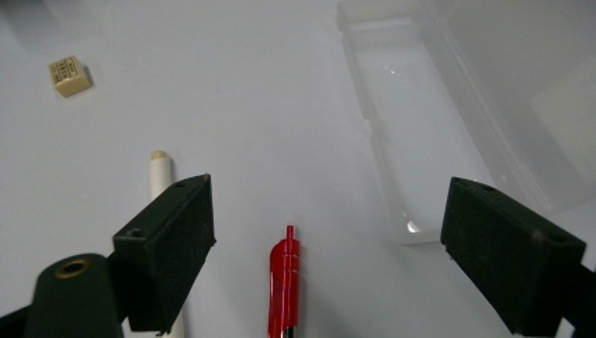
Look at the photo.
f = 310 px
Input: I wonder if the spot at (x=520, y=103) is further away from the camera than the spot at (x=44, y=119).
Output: No.
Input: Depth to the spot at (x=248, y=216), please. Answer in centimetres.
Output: 18.4
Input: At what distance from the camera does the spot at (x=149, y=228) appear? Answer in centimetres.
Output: 6.6
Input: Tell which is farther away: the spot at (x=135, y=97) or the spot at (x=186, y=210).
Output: spot at (x=135, y=97)
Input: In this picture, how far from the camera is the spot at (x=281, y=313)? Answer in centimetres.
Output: 14.6
